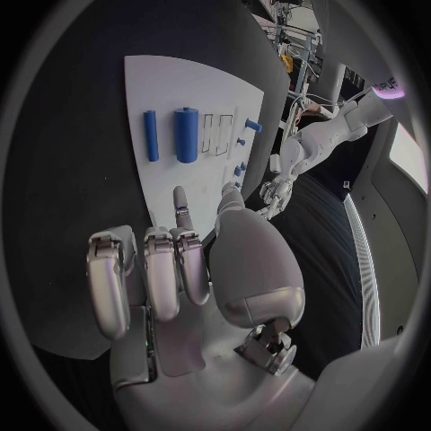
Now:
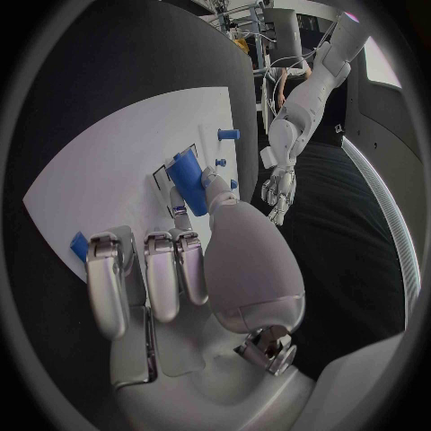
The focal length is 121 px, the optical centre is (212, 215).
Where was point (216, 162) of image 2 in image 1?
[238, 140]
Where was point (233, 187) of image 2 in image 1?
[242, 169]
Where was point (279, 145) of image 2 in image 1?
[286, 158]
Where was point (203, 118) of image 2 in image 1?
[240, 104]
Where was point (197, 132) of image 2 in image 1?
[234, 110]
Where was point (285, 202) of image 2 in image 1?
[278, 205]
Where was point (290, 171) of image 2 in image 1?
[289, 183]
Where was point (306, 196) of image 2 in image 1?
[297, 222]
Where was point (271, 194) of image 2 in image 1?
[268, 194]
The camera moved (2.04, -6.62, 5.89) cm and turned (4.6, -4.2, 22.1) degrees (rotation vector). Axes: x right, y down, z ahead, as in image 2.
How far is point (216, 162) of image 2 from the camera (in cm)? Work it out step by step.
Match in image 1: (238, 140)
Lens distortion: too large to triangulate
Depth by eye ≈ 23.7 cm
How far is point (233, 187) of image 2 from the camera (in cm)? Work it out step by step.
Match in image 1: (242, 169)
Lens distortion: too large to triangulate
Depth by eye ≈ 32.5 cm
